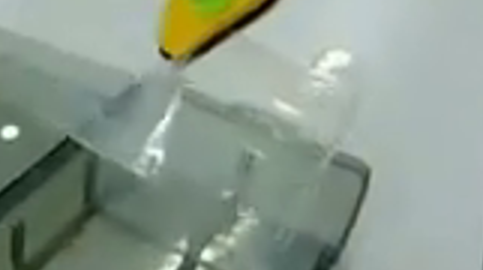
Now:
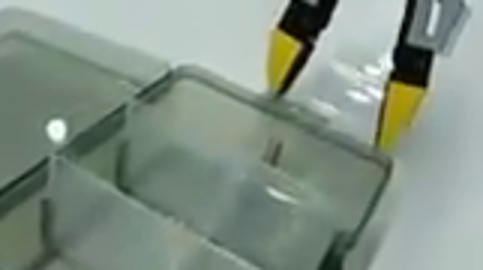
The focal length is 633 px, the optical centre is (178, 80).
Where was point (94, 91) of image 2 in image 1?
[58, 106]
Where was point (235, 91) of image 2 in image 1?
[203, 101]
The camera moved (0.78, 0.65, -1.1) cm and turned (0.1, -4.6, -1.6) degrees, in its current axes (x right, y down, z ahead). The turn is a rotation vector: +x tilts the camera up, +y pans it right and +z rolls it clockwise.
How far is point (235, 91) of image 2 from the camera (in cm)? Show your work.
Match in image 1: (203, 101)
Lens distortion: small
Without the rotation = (203, 101) rotated by (-0.1, 4.6, 1.6) degrees = (254, 104)
Parallax in x = 254 - 235 = 19 px
Pixels from centre = 254 - 178 = 76 px
Depth = (focal length * move right - pixels from centre * move ahead) / parallax = (633 * 0.78 - 76 * (-1.1)) / 19 = (493.74 - (-83.6)) / 19 = 577.34 / 19 = 30.4 cm
